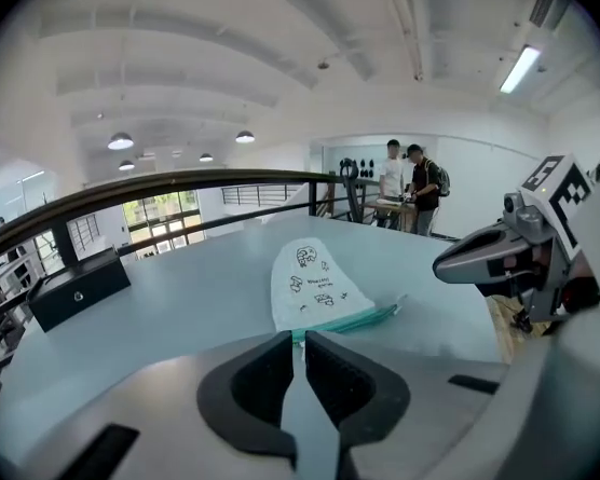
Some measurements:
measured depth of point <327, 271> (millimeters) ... 278
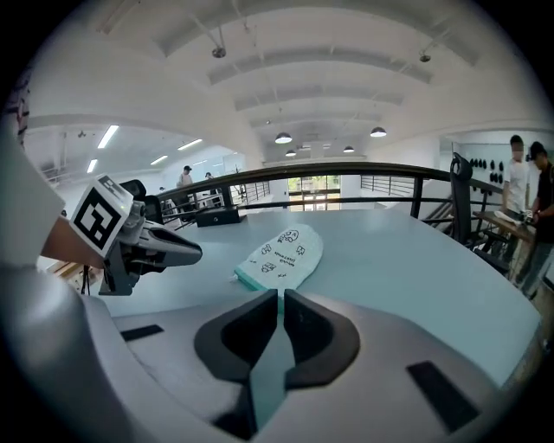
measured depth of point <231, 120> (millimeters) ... 3522
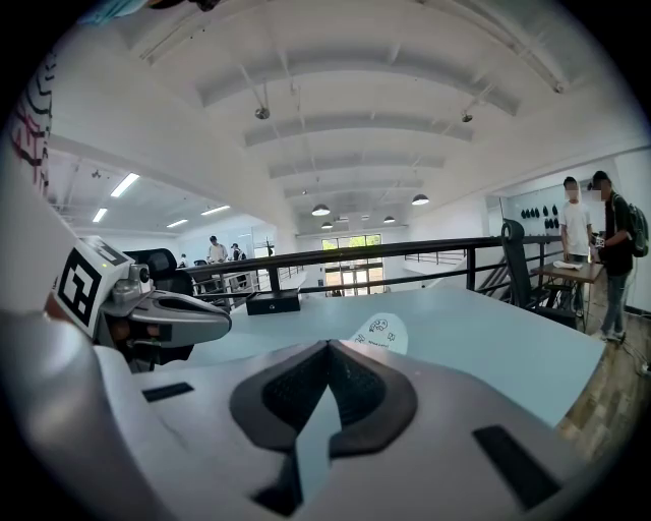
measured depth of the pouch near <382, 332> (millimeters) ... 342
